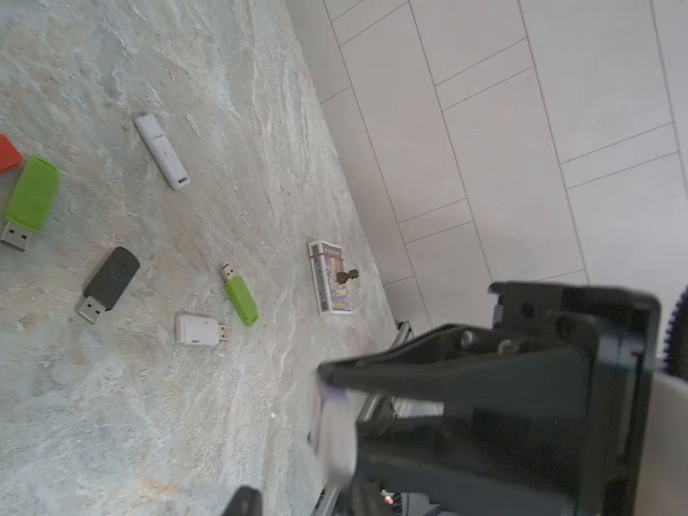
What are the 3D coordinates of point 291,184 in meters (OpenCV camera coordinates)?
(-0.069, -0.085, 0.479)

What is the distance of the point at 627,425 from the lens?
0.126 metres

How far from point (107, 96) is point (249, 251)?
16.6cm

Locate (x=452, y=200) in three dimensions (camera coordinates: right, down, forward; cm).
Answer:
(17.8, -8.7, 66.6)

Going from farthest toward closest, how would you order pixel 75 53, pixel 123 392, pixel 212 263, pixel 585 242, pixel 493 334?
pixel 585 242 → pixel 212 263 → pixel 75 53 → pixel 123 392 → pixel 493 334

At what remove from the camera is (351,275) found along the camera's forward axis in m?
0.493

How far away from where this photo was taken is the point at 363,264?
2.094ft

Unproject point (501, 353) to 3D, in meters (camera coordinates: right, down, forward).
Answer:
(0.054, 0.031, 0.136)

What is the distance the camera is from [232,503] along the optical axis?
79 millimetres

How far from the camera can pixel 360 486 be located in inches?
3.45

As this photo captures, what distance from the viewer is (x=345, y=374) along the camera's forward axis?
0.125 m

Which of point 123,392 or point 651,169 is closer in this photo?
point 123,392

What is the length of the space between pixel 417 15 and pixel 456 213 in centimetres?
29.2

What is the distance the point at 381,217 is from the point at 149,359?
51.9 cm

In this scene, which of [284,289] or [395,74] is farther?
[395,74]

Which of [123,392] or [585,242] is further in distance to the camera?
[585,242]

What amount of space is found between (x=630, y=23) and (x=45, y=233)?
2.268ft

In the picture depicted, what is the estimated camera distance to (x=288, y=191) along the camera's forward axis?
46.7 centimetres

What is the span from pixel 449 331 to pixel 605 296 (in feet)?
0.170

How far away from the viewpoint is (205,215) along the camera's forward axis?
0.327 metres

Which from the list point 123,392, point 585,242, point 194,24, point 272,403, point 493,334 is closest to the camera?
point 493,334

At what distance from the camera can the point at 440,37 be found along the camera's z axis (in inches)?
24.05

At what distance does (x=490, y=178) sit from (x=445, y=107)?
0.127 m
